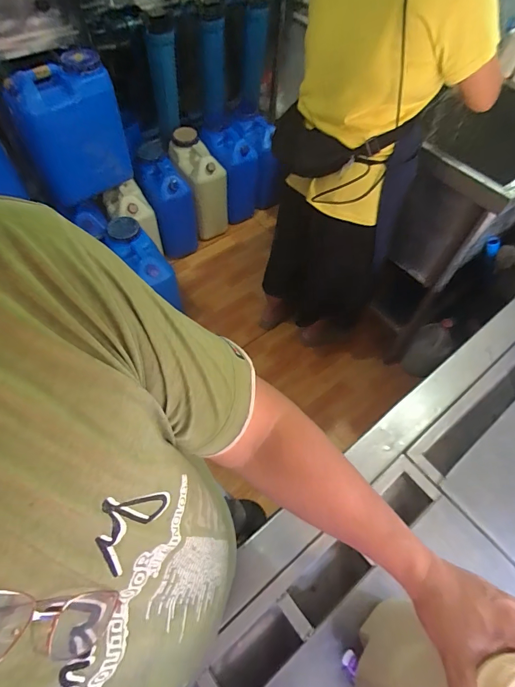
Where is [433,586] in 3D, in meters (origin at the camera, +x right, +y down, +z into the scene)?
(0.164, 0.227, 0.351)

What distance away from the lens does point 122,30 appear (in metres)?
1.38

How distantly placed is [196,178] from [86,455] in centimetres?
167.2

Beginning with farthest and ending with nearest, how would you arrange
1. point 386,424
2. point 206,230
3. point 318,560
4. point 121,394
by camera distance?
point 206,230 > point 386,424 > point 318,560 > point 121,394

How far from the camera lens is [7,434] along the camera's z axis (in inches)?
7.17

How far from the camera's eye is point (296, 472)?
0.36 meters

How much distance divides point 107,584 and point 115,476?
0.243 feet

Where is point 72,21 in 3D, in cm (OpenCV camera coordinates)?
(-56.8, -98.9, 115.6)

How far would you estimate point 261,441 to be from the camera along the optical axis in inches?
14.10

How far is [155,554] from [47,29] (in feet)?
5.03

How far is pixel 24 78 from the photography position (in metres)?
1.09

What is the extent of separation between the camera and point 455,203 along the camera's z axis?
1.01m

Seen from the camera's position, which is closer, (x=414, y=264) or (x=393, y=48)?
(x=393, y=48)

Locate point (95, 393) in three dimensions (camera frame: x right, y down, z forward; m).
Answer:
(-0.090, 0.028, 0.208)

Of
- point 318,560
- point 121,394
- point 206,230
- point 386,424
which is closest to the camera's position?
point 121,394

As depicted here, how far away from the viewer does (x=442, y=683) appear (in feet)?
1.22

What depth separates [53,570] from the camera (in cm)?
20.6

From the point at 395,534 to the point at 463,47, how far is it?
85.9 cm

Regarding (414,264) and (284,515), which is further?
(414,264)

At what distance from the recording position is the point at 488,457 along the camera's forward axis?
813 mm

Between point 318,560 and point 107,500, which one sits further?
point 318,560

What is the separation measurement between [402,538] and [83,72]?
1463 millimetres

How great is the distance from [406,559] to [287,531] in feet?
1.34
